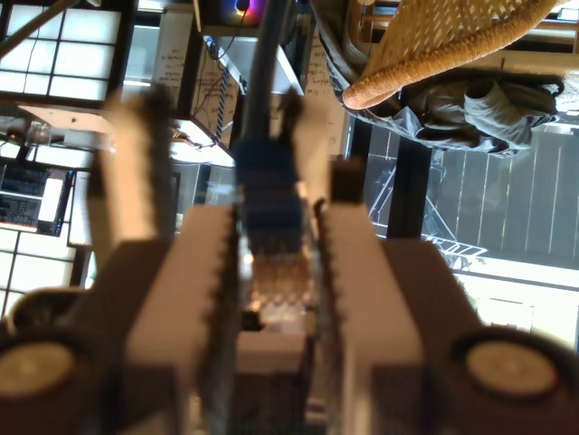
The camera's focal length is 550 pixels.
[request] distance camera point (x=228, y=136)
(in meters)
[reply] 2.286 m from the camera.
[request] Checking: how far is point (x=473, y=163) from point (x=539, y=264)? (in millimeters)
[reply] Roughly 691 mm.
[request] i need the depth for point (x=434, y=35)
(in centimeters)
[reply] About 105.3 cm.
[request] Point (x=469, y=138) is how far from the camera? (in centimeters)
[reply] About 205.4 cm.
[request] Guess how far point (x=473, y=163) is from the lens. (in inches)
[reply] That's 130.7 in.
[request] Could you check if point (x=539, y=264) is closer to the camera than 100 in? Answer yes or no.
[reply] no
